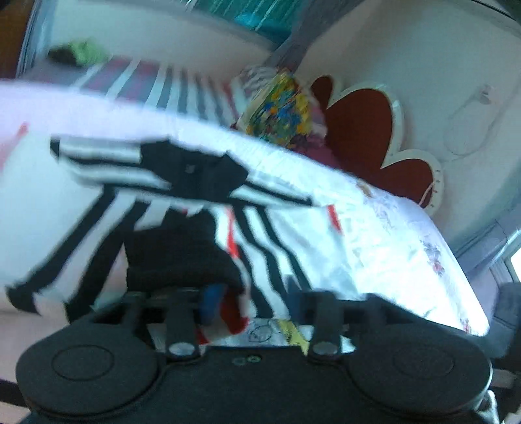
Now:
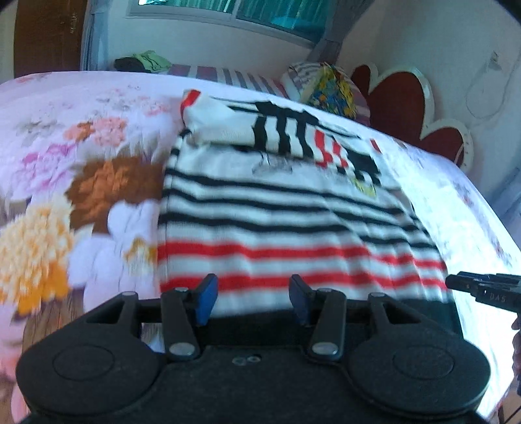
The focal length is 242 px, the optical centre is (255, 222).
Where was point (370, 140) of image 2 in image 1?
[328, 206]
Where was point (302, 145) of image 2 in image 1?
hidden
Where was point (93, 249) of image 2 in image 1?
out of view
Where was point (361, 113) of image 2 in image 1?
[317, 132]
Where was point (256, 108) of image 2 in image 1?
[137, 158]
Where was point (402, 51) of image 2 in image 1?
[375, 67]
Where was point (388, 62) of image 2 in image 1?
[356, 76]
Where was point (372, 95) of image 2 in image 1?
[332, 110]
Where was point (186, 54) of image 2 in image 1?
[131, 45]
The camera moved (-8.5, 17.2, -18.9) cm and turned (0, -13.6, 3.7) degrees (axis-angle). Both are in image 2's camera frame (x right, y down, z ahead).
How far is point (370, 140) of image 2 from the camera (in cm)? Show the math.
Same point in image 1: (328, 206)
Lens distortion: too large to triangulate
Estimated depth ≈ 54.4 cm
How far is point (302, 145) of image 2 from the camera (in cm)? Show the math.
Same point in image 1: hidden, so can't triangulate
Estimated depth ≈ 35.4 cm
